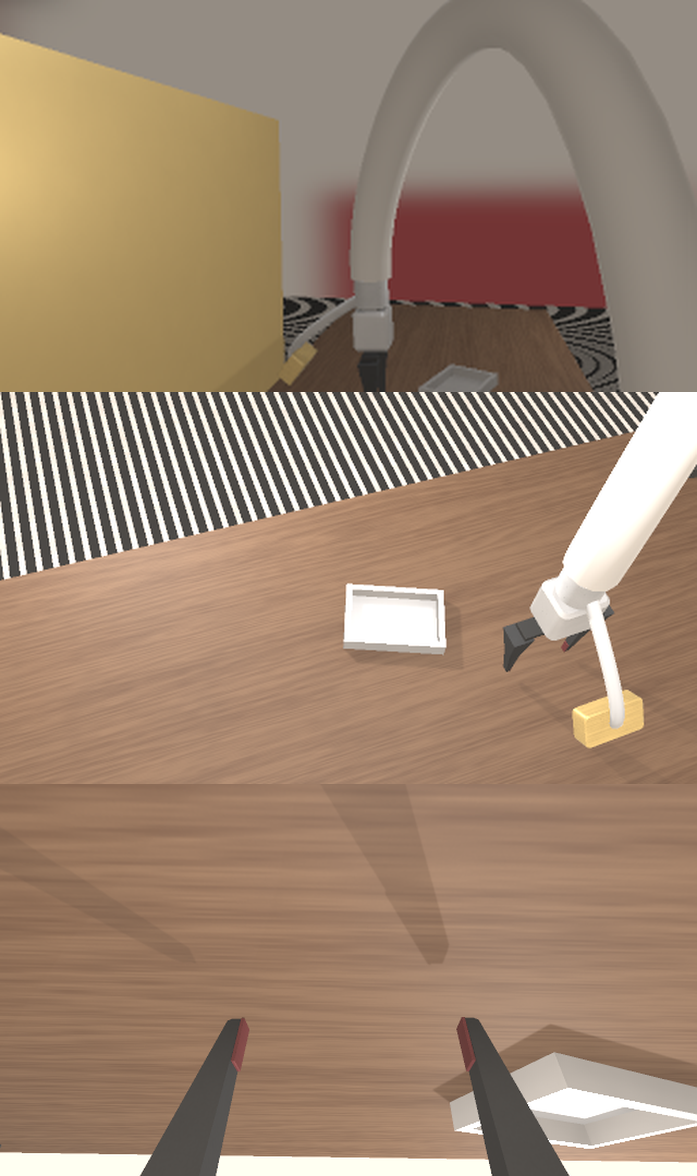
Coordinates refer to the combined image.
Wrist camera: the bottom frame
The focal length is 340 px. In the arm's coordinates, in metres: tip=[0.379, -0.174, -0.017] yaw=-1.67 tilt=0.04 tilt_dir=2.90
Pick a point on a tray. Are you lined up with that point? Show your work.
Tray: pixel (589, 1115)
Spot straight below the gripper: (352, 993)
Gap right in the picture: about 0.160 m
Gap up in the picture: about -0.139 m
Picture right, in the arm's axes = (cos(yaw), sin(yaw)) = (cos(-1.67), sin(-1.67)) = (-0.099, -0.995)
Picture up, in the arm's axes = (-sin(yaw), cos(yaw)) = (0.995, -0.099)
Move = gap right * picture right + gap up * picture up = 0.160 * (-0.099, -0.995) + (-0.139) * (0.995, -0.099) = (-0.154, -0.145) m
Target = tip + move = (0.379, -0.174) + (-0.154, -0.145) = (0.225, -0.319) m
Length of the move = sqrt((-0.154)^2 + (-0.145)^2) = 0.212 m
Lined up (within 0.02 m)? 0.212 >= 0.02, so no
